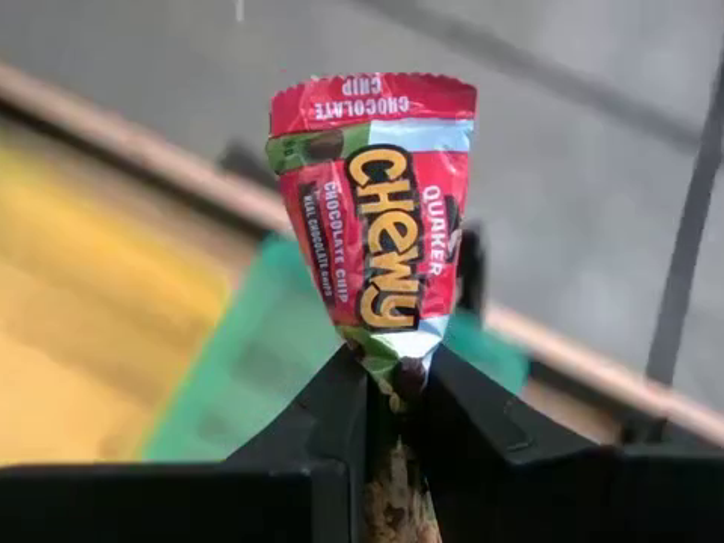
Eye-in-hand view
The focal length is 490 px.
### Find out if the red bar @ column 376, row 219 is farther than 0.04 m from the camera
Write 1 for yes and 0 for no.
1

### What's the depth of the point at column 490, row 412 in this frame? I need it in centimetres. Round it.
7 cm.

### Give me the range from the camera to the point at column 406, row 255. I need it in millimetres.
83 mm.

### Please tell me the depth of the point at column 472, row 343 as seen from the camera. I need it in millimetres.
330 mm.

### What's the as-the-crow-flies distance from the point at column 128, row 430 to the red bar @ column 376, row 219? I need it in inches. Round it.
12 in.

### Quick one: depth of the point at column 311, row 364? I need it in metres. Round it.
0.35 m.

